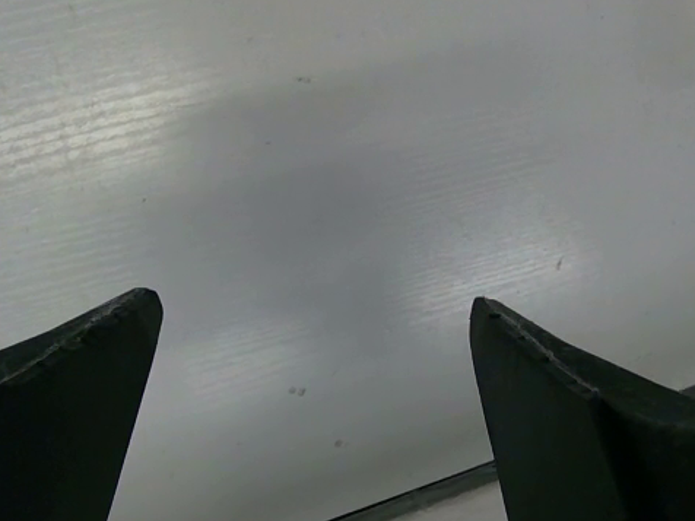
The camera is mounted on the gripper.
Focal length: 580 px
- the surface at [425, 105] range from camera: 28.8 cm
- farther item, the surface at [69, 329] vs the surface at [446, 334]: the surface at [446, 334]
- distance from camera to the surface at [520, 485]: 11.0 cm
- depth excess of the surface at [262, 259] over the surface at [500, 333]: 16.1 cm
